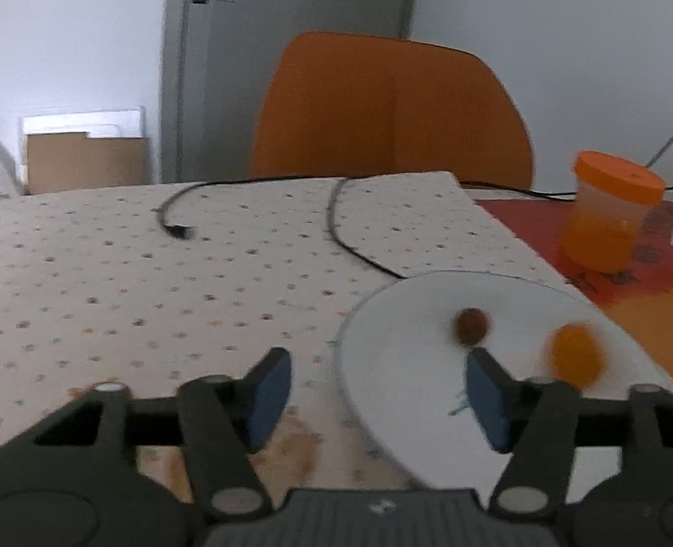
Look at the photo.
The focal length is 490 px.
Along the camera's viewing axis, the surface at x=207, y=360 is 29.5 centimeters out.
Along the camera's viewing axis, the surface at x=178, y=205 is 47.4 centimeters out.
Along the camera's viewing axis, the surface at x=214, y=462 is 7.3 centimeters out.
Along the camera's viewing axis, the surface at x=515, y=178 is 76.6 centimeters out.
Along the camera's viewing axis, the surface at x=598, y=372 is 28.2 centimeters out.
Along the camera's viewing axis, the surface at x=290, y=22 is 151.6 centimeters out.
